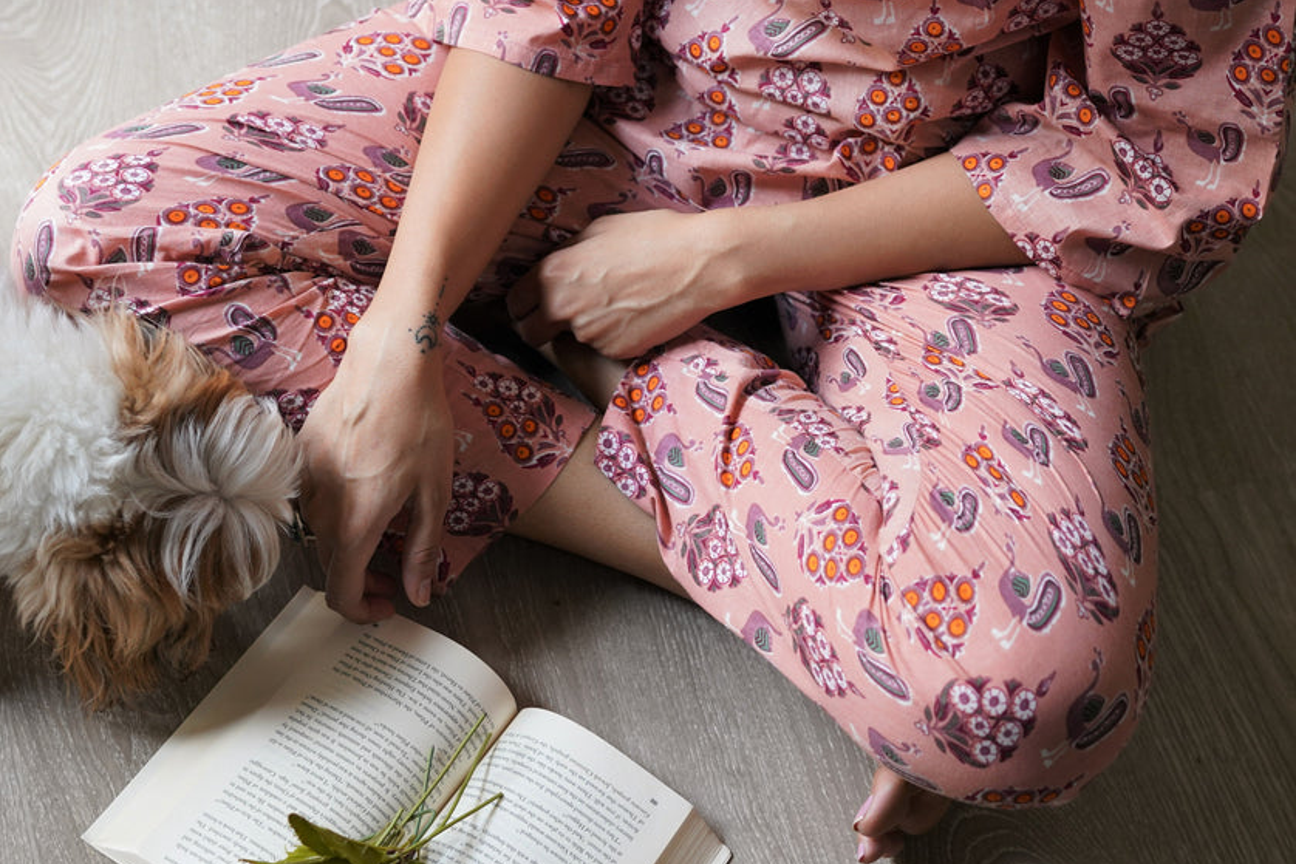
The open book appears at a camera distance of 31.9 inches.
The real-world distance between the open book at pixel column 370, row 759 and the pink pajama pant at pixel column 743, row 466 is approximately 8.6 inches.
